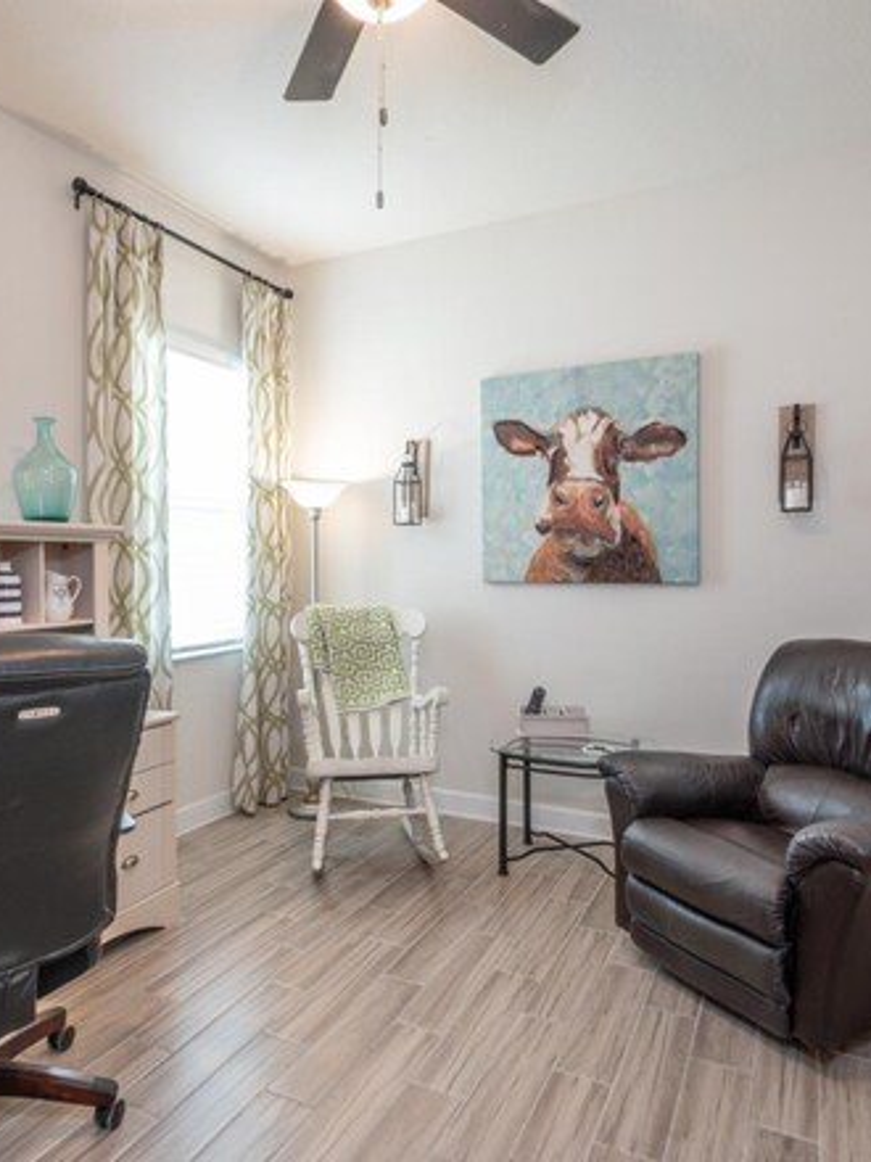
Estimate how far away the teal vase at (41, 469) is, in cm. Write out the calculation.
Edge pixels: (45, 415), (45, 522)
Physical size: about 36.8 cm
Apparent size = 522 - 415 = 107 px
Focal length: about 760 px
Distance from the camera = focal length * physical size / apparent size = 760 * 36.8 / 107 = 261.4 cm
